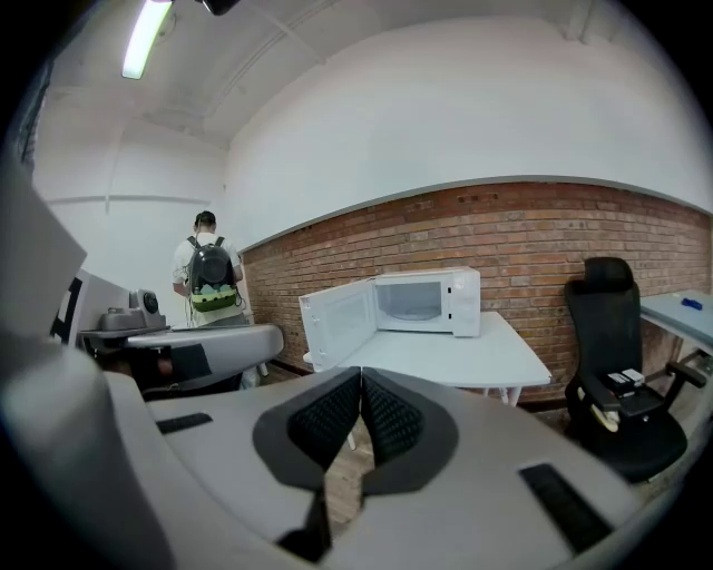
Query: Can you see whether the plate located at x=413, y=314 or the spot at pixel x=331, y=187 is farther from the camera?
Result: the spot at pixel x=331, y=187
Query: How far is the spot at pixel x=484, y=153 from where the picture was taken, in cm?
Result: About 59.1 centimetres from the camera.
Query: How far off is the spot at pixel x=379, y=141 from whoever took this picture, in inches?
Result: The camera is 32.6 inches from the spot at pixel x=379, y=141.
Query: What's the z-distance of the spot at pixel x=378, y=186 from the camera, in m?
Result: Estimated at 0.883 metres.
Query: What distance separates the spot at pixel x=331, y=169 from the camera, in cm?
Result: 100.8 centimetres, roughly.
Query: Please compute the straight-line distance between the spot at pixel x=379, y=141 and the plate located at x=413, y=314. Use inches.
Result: That's roughly 39.7 inches.
